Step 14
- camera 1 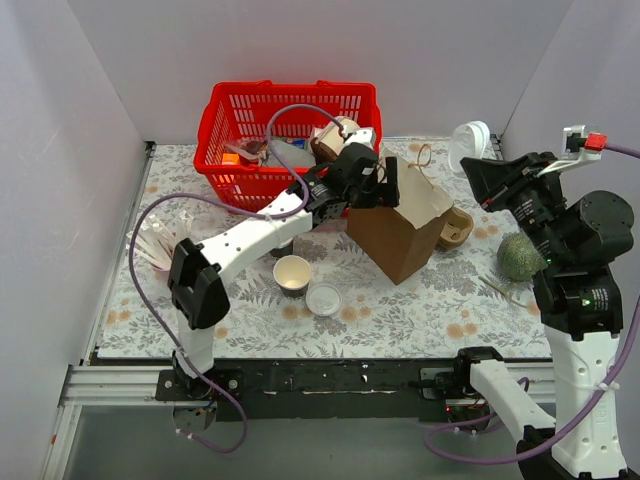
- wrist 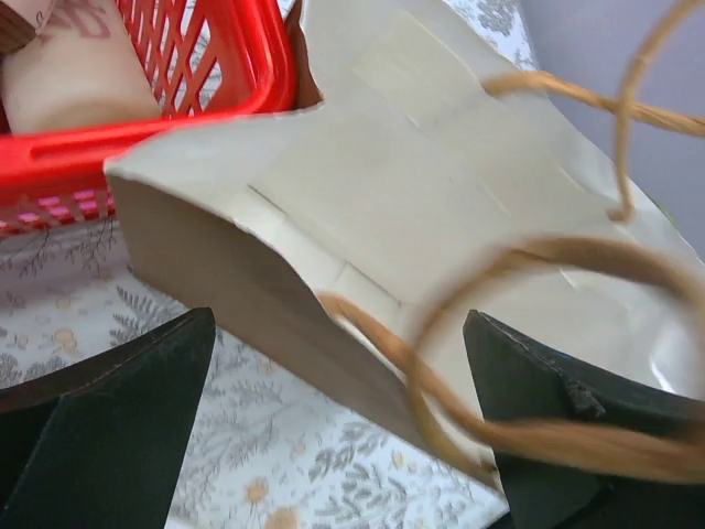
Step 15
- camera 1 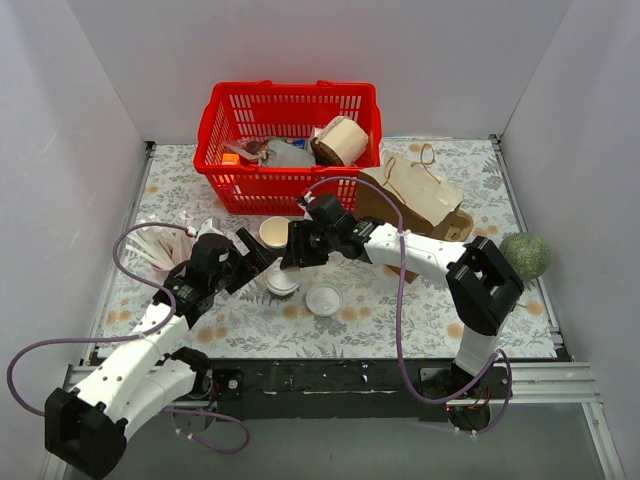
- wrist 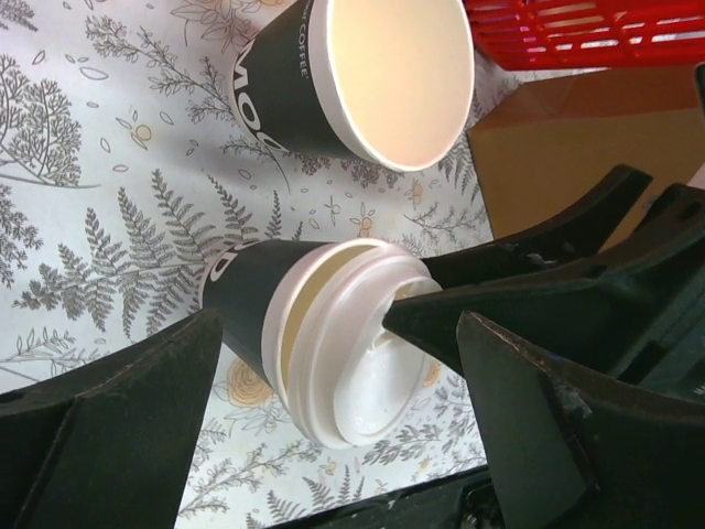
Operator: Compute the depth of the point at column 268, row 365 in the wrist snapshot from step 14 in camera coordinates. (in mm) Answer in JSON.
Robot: {"answer_mm": 366}
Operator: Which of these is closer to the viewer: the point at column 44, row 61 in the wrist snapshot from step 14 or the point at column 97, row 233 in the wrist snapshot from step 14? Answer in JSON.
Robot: {"answer": "point at column 44, row 61 in the wrist snapshot from step 14"}
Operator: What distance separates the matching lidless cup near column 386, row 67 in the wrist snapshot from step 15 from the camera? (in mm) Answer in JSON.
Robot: {"answer_mm": 189}
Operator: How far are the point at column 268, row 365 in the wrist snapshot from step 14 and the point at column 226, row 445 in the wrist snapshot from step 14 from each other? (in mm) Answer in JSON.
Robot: {"answer_mm": 72}
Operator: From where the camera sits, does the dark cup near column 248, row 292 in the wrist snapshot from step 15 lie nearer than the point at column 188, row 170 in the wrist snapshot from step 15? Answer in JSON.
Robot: {"answer": true}
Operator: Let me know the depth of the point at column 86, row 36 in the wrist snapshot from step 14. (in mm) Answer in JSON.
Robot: {"answer_mm": 231}
